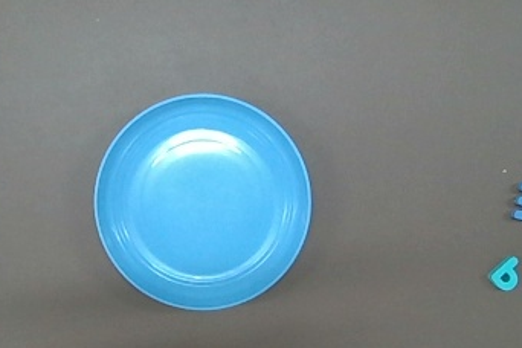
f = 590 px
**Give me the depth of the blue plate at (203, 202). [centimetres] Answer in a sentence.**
The blue plate at (203, 202) sits 55.8cm from the camera.

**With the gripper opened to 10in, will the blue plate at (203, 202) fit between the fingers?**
Yes

